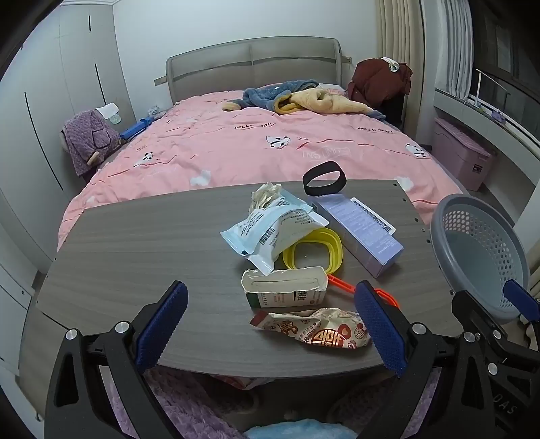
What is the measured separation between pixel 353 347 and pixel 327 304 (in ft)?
0.205

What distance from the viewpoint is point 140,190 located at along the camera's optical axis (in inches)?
22.16

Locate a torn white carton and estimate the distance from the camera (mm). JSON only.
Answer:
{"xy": [285, 287], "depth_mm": 196}

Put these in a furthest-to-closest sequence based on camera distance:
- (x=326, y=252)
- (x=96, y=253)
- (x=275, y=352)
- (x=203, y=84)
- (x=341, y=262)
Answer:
(x=203, y=84)
(x=96, y=253)
(x=326, y=252)
(x=341, y=262)
(x=275, y=352)

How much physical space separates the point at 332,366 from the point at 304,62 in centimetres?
236.8

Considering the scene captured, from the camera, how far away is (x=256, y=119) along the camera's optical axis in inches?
34.76

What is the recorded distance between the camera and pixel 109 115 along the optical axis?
1.287m

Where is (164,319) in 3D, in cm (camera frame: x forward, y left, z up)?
(7.7, 4.7, -3.9)

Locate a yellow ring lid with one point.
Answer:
(314,252)

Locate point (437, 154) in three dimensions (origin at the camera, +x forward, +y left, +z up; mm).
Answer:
(1497, -1684, 775)

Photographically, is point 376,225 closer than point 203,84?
Yes

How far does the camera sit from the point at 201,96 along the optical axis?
162.7 cm

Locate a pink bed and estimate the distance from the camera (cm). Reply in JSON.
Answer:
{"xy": [253, 142], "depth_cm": 66.0}

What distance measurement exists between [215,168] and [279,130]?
1.093 feet

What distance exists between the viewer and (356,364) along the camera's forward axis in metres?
0.164

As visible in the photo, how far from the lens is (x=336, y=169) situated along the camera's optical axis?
0.261m

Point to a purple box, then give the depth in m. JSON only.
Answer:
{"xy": [365, 233], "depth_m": 0.237}

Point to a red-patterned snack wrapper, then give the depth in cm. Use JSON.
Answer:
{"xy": [317, 329], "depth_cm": 18.1}

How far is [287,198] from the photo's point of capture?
26.2cm

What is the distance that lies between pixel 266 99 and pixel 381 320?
1286 millimetres

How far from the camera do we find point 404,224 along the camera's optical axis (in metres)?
0.281

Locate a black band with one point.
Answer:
(324, 179)

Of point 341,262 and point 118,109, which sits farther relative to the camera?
point 118,109
